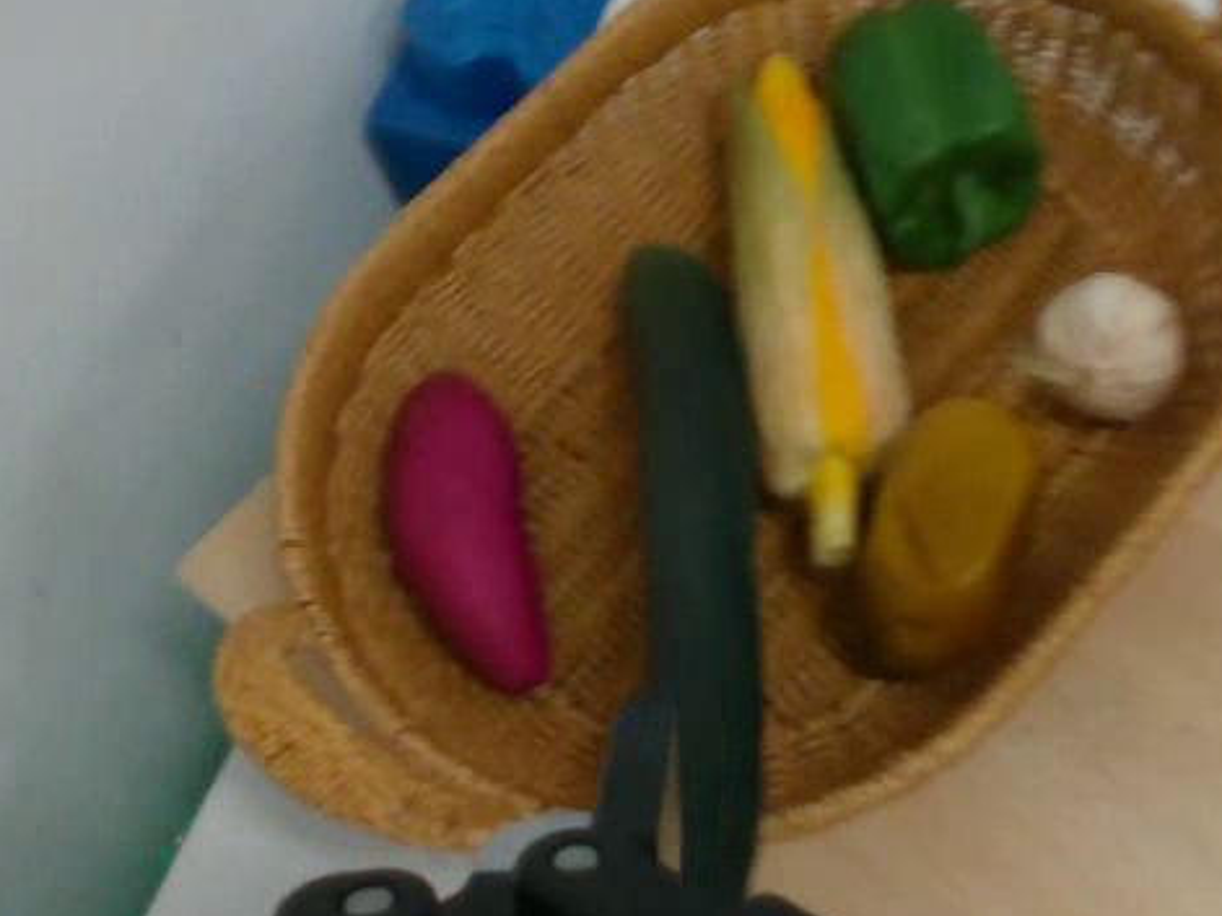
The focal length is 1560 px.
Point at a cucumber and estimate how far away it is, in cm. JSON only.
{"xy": [696, 445], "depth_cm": 49.5}
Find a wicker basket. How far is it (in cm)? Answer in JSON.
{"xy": [1174, 177], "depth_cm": 57.4}
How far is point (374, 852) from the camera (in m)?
0.517
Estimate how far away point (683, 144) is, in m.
0.606
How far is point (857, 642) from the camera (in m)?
0.527
